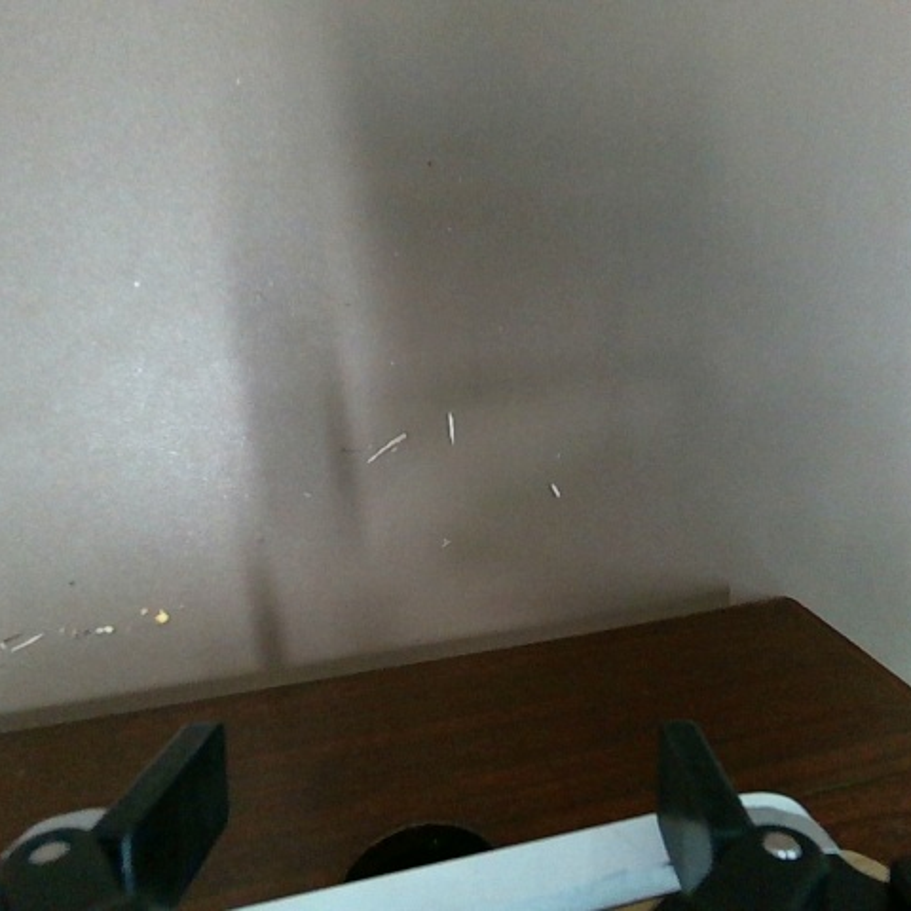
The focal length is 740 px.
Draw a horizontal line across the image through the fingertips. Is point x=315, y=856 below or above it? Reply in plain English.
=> Point x=315, y=856 appears below the fingertips in the image.
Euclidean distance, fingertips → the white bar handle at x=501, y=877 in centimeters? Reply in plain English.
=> The white bar handle at x=501, y=877 is 3.1 centimeters away.
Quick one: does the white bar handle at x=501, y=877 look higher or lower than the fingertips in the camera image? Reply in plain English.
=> The white bar handle at x=501, y=877 is lower in the camera image.
